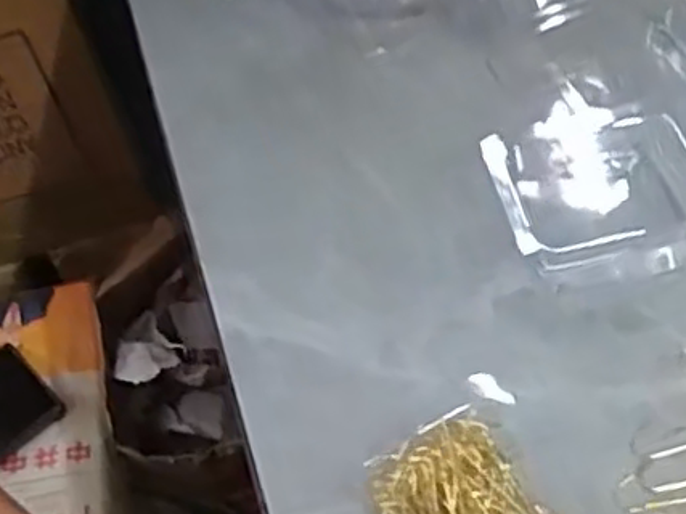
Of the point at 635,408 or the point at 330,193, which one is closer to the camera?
the point at 635,408

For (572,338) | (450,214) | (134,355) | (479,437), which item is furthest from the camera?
(134,355)

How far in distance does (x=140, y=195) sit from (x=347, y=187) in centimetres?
42.3

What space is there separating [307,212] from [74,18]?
0.349 m

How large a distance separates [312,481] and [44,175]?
0.513 metres

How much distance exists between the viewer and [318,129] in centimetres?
45.2

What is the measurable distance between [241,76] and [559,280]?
0.190 metres

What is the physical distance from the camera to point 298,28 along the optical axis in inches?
19.57

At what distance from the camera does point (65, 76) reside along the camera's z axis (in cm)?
71.9

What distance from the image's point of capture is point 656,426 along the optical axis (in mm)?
349

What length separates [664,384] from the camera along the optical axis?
35.9 centimetres

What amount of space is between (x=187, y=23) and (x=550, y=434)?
0.289m

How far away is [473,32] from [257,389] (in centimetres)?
22.3

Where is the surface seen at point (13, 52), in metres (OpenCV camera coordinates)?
(-0.236, -0.146, 0.691)

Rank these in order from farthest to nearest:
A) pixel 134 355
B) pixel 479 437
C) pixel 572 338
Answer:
pixel 134 355
pixel 572 338
pixel 479 437

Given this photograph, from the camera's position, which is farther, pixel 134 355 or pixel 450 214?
pixel 134 355

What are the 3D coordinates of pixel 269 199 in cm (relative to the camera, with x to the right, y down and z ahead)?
(-3.3, -2.6, 42.6)

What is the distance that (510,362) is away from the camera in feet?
1.233

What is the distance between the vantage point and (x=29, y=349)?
717 mm

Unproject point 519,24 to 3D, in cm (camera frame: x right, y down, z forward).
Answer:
(9.0, -11.8, 48.0)

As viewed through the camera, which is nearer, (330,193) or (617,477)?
(617,477)

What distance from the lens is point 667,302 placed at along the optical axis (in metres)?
0.382

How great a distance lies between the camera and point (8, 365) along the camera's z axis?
0.722 m
